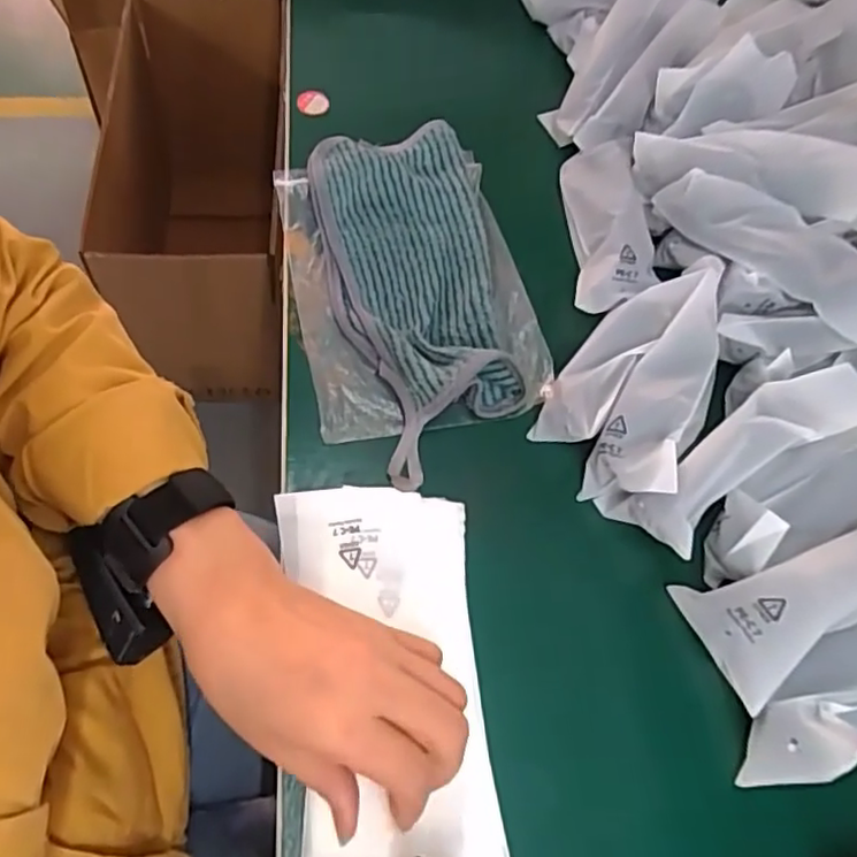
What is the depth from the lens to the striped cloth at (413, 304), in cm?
44.3
